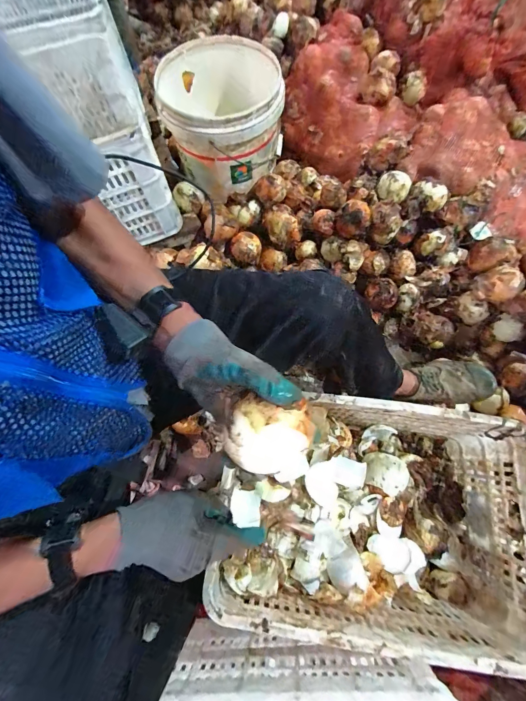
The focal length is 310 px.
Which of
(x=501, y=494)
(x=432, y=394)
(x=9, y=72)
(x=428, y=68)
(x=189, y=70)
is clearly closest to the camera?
(x=9, y=72)

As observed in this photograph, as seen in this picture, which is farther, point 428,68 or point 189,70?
point 428,68

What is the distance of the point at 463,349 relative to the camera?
2.749ft

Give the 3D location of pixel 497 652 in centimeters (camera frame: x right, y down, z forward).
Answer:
(34.5, 44.5, 44.3)

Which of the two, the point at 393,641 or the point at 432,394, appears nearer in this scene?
the point at 393,641

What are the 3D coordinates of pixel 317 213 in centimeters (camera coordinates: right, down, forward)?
(14.6, -36.0, 81.3)

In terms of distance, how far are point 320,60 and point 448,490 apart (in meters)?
1.21

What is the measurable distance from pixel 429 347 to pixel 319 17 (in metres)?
1.11

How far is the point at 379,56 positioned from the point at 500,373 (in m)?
1.03

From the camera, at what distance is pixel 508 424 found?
0.54m

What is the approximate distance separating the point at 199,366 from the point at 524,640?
2.167 ft

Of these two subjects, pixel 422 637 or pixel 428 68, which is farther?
pixel 428 68

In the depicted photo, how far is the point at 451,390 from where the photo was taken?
70.0cm

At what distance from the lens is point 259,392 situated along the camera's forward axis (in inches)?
11.91

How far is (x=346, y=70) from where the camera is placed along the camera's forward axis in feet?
3.01

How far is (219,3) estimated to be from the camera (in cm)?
118.6

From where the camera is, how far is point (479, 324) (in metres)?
0.80

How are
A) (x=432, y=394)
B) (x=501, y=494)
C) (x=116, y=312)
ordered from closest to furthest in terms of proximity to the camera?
(x=116, y=312)
(x=501, y=494)
(x=432, y=394)

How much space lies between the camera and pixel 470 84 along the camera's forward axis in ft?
3.12

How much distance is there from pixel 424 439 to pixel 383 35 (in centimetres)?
124.7

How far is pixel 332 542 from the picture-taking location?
55.7 cm

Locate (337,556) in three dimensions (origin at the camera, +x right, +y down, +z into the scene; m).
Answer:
(0.134, 0.370, 0.546)

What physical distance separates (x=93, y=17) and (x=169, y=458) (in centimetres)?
103.2
